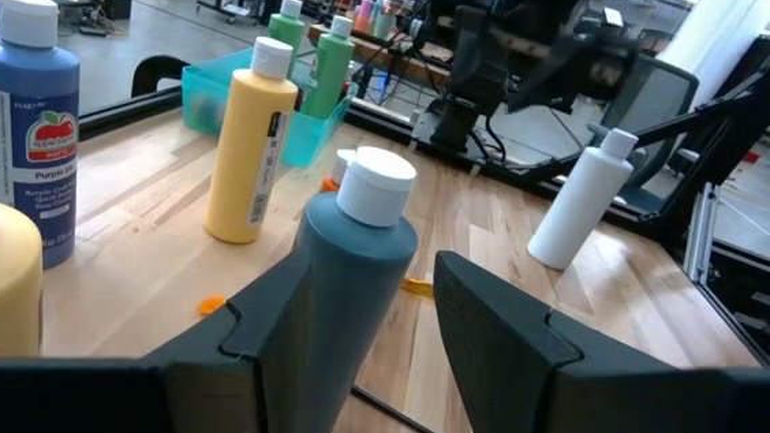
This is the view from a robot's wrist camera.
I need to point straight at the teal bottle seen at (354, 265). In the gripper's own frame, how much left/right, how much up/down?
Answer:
left by 4 millimetres / down by 24 millimetres
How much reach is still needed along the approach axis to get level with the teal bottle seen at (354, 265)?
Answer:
about 50 millimetres
